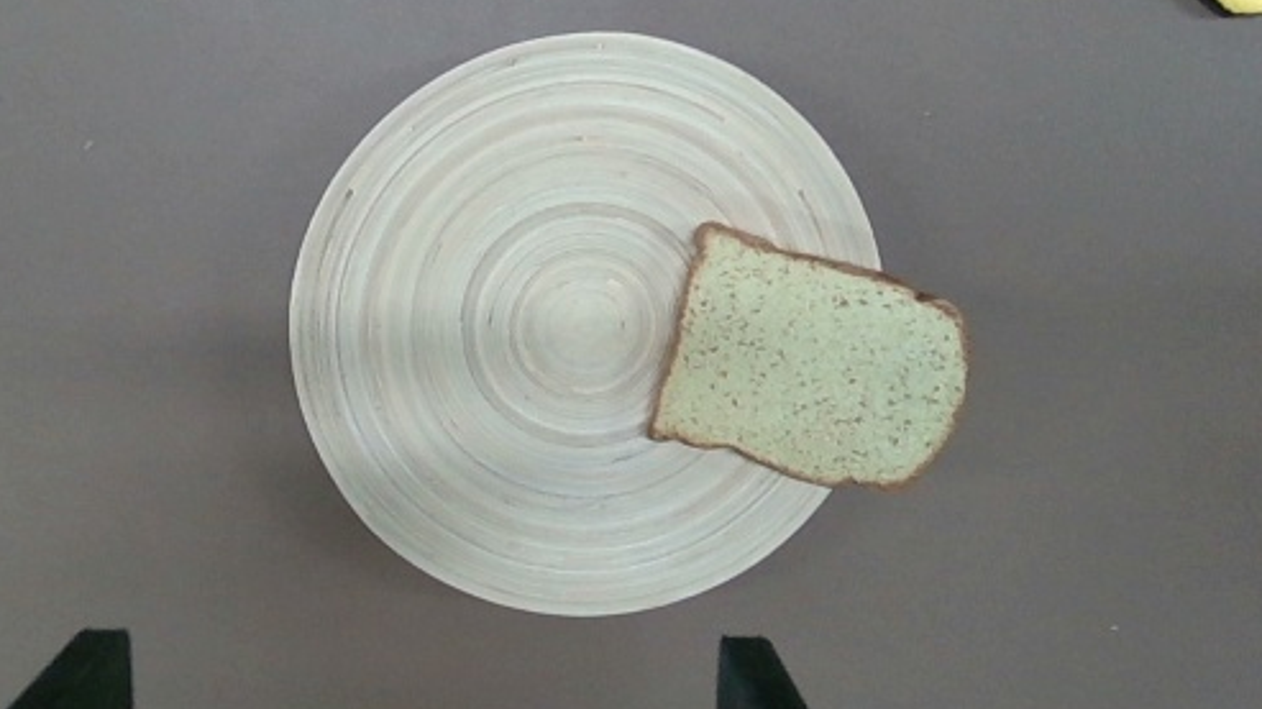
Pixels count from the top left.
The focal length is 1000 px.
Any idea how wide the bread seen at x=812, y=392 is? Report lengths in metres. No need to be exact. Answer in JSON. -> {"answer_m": 0.14}
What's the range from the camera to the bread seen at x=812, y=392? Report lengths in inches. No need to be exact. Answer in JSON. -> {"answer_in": 19}
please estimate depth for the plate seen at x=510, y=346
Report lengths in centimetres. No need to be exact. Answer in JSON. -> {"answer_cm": 53}
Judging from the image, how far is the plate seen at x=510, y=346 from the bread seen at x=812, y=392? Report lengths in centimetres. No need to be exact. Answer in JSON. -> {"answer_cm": 15}
